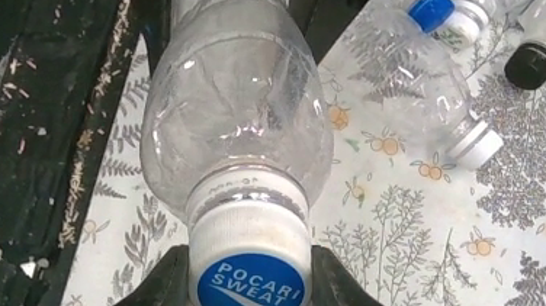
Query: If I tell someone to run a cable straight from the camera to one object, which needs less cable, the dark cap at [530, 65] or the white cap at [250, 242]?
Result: the white cap
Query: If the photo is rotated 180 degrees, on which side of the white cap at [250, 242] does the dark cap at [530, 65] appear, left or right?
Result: left
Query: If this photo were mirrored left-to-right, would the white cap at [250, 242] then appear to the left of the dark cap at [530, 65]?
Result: no
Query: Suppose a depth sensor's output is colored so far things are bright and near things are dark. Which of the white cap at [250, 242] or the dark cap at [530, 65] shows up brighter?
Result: the dark cap
